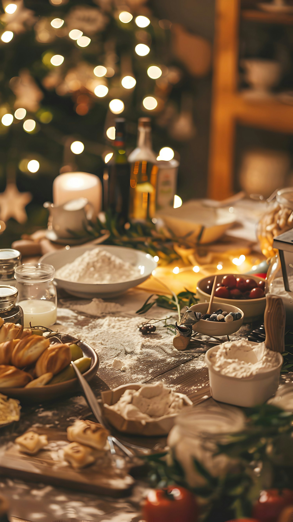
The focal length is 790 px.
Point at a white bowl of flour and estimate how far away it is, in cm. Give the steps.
Position in the image: (99, 270)
Edge pixels: (39, 261), (155, 266)
Size in pixels = √((155 − 39)² + (266 − 261)²) = 116 px
Physical size ≈ 26.9 cm
Depth = focal length × physical size / size in pixels = 790 × 26.9 / 116 = 183.2 cm
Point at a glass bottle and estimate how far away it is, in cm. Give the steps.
Position in the image: (118, 175)
Edge pixels: (118, 220), (119, 118)
Size in pixels = √((119 − 118)² + (220 − 118)²) = 102 px
Physical size ≈ 27.9 cm
Depth = focal length × physical size / size in pixels = 790 × 27.9 / 102 = 216.1 cm
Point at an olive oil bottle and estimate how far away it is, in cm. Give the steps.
Position in the image: (142, 175)
Edge pixels: (141, 219), (144, 117)
Size in pixels = √((144 − 141)² + (219 − 117)²) = 102 px
Physical size ≈ 28.2 cm
Depth = focal length × physical size / size in pixels = 790 × 28.2 / 102 = 218.4 cm
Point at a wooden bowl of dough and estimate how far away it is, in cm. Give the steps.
Position in the image: (137, 425)
Edge pixels: (103, 404), (173, 425)
Size in pixels = √((173 − 103)² + (425 − 404)²) = 73 px
Physical size ≈ 12.5 cm
Depth = focal length × physical size / size in pixels = 790 × 12.5 / 73 = 135.3 cm
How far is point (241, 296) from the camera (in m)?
1.715
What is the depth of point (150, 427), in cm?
134.9
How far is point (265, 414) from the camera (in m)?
1.252
